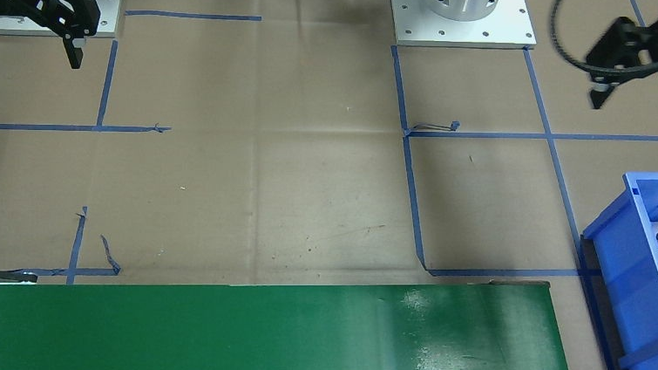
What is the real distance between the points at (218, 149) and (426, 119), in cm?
34.4
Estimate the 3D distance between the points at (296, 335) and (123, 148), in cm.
41.5
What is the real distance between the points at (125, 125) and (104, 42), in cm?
18.1
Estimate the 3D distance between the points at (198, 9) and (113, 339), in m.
0.625
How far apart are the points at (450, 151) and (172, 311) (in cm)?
50.4
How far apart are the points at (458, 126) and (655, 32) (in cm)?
47.6
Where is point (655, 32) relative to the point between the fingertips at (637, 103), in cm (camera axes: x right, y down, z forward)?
-3.2, -5.0, -8.7
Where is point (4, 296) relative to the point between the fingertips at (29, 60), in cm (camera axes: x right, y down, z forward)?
-10.1, 25.8, 15.8
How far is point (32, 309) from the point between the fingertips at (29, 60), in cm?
32.1
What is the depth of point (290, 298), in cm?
76.8
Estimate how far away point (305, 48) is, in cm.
106.6
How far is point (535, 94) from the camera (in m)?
1.041
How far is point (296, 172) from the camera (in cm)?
93.8
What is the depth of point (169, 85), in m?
1.011
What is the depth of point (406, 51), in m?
1.078
